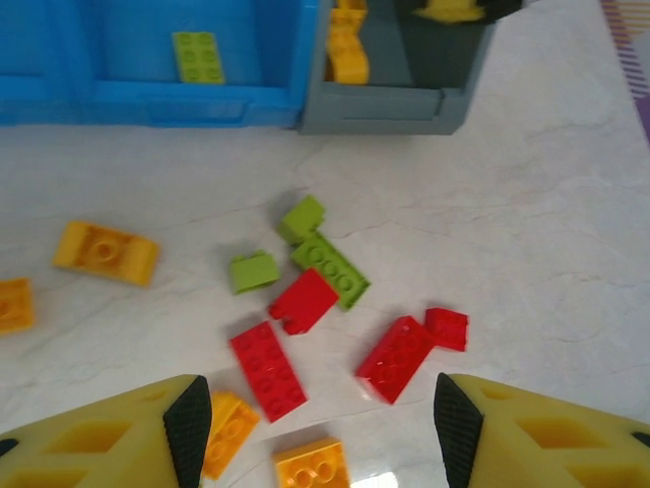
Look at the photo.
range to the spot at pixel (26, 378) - 24.8 centimetres
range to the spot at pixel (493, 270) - 38.3 centimetres
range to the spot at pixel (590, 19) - 54.4 centimetres
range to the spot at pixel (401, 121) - 33.5 centimetres
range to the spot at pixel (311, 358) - 30.7 centimetres
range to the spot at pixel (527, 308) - 38.5 centimetres
